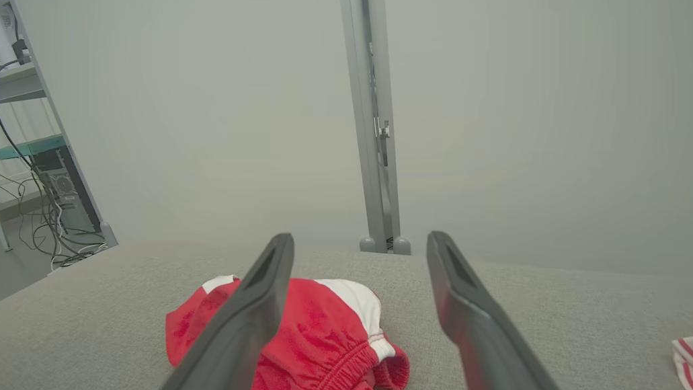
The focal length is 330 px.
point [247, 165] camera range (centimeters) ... 80.8
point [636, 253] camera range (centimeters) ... 56.9
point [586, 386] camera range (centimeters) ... 22.8
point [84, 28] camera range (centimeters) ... 76.6
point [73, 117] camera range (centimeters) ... 88.4
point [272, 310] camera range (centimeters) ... 8.5
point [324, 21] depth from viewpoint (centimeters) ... 62.2
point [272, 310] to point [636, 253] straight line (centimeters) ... 72.6
